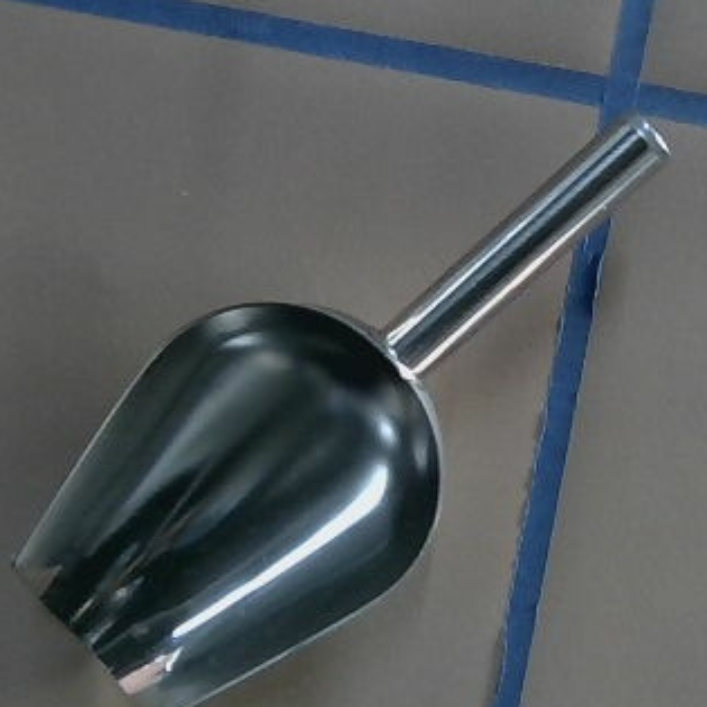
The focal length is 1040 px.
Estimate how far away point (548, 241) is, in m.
0.288
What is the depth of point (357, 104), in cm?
33.7
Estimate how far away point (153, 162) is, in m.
0.339
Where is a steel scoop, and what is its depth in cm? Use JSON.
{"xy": [252, 492], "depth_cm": 31.9}
